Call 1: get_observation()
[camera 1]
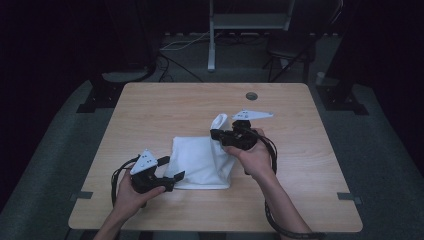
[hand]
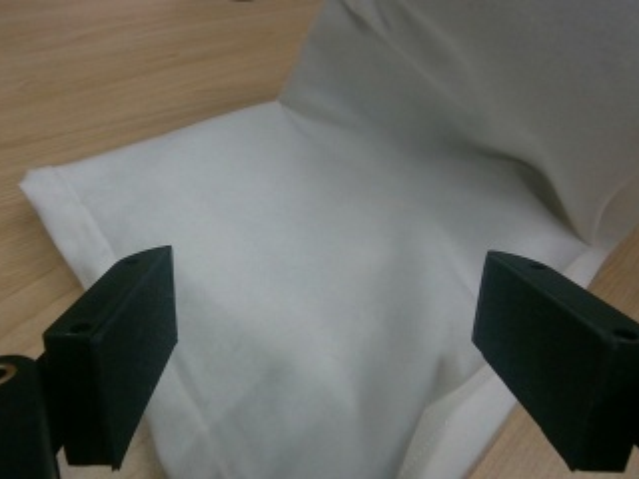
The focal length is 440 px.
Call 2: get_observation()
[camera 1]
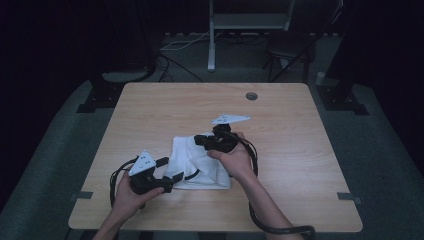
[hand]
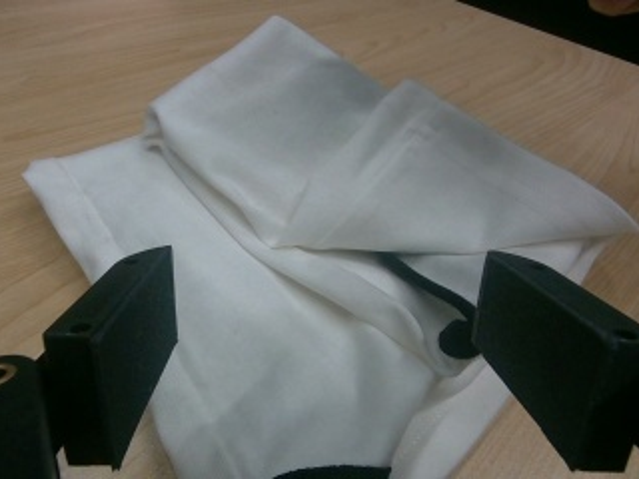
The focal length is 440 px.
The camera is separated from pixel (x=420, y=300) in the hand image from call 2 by 5.4 inches.
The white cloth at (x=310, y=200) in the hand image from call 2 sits 6.4 inches from the camera.
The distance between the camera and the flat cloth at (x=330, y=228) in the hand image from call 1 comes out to 7.2 inches.
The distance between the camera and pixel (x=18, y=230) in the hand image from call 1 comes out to 6.5 inches.
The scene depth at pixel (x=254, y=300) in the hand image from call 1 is 5.9 inches.
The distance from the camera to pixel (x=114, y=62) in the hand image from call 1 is 11.3 inches.
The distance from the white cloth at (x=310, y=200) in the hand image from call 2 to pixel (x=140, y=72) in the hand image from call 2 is 7.5 inches.
